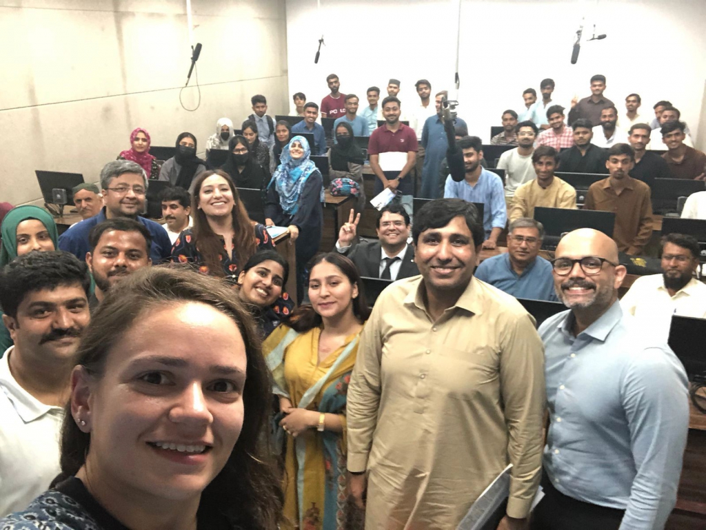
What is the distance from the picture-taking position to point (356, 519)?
7.41 feet

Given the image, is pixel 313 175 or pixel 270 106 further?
pixel 270 106

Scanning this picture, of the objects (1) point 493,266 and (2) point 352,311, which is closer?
(2) point 352,311

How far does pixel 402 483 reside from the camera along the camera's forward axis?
6.23 ft

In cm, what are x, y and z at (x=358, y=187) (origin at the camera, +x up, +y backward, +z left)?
(87, -645, -7)

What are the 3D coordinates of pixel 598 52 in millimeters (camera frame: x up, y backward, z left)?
(3572, -9625, -4121)

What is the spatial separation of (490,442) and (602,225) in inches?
92.5

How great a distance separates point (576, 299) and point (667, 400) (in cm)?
39

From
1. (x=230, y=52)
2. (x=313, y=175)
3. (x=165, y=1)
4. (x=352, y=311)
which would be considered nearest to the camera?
(x=352, y=311)

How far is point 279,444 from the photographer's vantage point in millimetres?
2270

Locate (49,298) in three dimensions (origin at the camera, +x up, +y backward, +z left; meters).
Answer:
(-0.09, -1.59, 0.84)

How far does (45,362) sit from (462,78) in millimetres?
10035

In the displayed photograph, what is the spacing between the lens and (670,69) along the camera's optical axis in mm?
9438

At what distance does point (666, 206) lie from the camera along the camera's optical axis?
16.4 ft

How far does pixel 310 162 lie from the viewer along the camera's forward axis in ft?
15.8

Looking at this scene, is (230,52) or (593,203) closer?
(593,203)

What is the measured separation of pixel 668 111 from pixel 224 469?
26.0 feet

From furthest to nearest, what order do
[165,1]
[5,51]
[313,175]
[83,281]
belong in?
1. [165,1]
2. [5,51]
3. [313,175]
4. [83,281]

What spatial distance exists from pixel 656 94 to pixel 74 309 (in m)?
10.3

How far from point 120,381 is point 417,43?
10707 mm

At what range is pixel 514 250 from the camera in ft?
10.9

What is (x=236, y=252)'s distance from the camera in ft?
9.87

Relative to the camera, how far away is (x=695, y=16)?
362 inches
